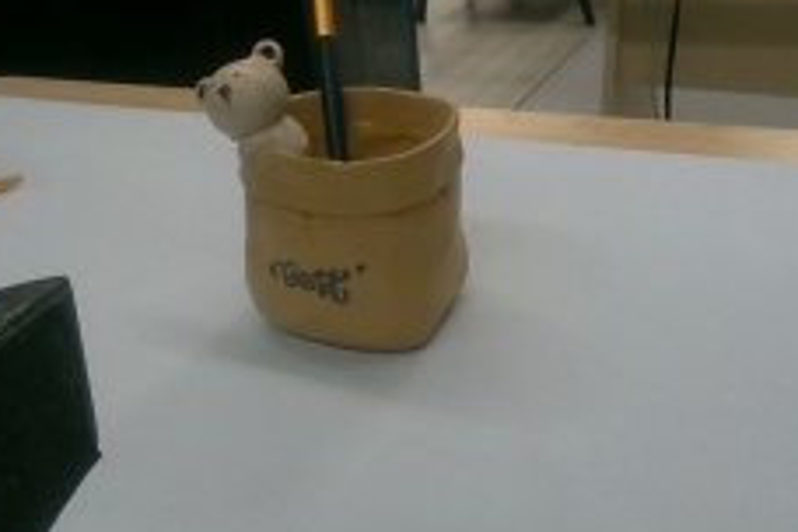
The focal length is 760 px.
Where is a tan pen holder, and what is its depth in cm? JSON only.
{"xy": [355, 222], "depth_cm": 25.0}
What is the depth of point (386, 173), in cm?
24.0
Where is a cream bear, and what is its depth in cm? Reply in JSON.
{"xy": [250, 99], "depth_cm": 24.3}
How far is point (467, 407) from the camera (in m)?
0.253
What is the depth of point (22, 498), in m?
0.076
